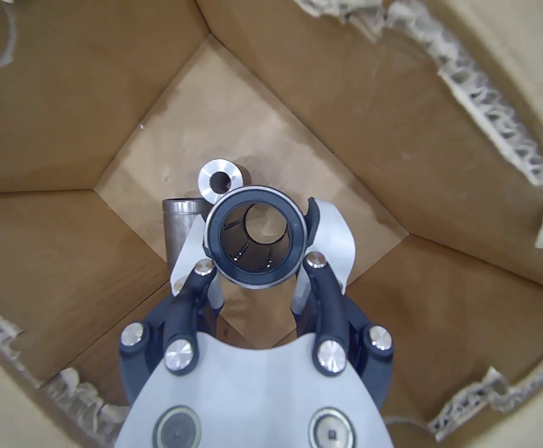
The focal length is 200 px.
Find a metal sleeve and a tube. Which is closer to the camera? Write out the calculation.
Metal sleeve: at (256, 272), depth ≈ 9.5 cm
Tube: at (180, 229), depth ≈ 17.4 cm
Comparison: 9.5 < 17.4
Closer to the camera: metal sleeve
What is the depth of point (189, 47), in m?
0.188
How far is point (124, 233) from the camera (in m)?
0.221
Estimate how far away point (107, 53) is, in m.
0.136
